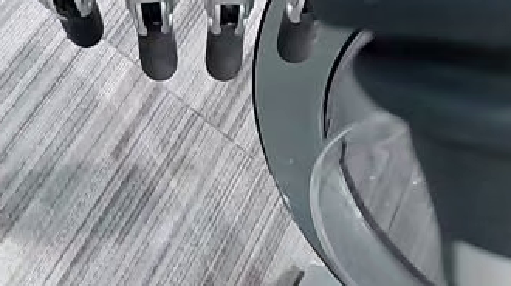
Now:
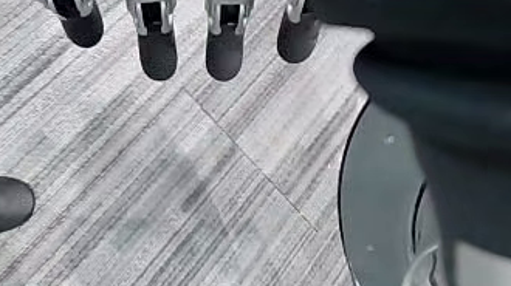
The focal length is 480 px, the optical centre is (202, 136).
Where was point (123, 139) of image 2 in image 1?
[36, 93]
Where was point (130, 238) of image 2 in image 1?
[63, 193]
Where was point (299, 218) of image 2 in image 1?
[234, 148]
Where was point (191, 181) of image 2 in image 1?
[117, 127]
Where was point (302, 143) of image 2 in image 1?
hidden
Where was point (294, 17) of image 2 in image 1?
on the gripper
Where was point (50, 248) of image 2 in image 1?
out of view
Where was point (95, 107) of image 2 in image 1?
out of view
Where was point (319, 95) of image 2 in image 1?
hidden
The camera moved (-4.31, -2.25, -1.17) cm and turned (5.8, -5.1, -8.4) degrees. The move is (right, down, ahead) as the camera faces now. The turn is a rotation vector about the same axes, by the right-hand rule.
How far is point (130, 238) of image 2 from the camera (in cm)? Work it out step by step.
Same point in image 1: (63, 193)
Lens distortion: small
Without the rotation = (63, 193) rotated by (-5.8, 5.1, 8.4) degrees = (96, 223)
Parallax in x = 96 - 130 = -34 px
Pixels from centre = 96 - 202 = -106 px
Depth = (focal length × move right - pixels from centre × move ahead) / parallax = (480 × (-4.31) - (-106) × (-1.17)) / (-34) = (-2068.8 - 124.02) / (-34) = -2192.82 / (-34) = 64.5 cm
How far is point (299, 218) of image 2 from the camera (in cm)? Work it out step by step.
Same point in image 1: (234, 148)
Lens distortion: small
Without the rotation = (234, 148) rotated by (-5.8, 5.1, 8.4) degrees = (272, 205)
Parallax in x = 272 - 299 = -27 px
Pixels from centre = 272 - 202 = 70 px
Depth = (focal length × move right - pixels from centre × move ahead) / parallax = (480 × (-4.31) - 70 × (-1.17)) / (-27) = (-2068.8 - (-81.9)) / (-27) = -1986.9 / (-27) = 73.6 cm
